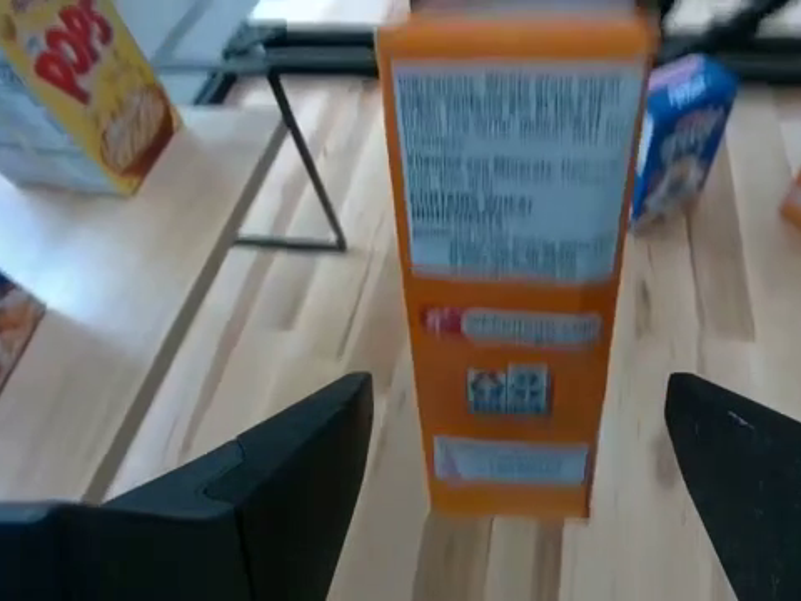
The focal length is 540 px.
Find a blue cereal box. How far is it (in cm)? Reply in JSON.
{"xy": [691, 84], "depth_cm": 37.8}
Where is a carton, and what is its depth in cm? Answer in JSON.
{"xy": [52, 94], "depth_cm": 26.6}
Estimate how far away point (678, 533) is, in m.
0.332
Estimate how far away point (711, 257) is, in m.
0.444
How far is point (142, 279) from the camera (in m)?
0.284
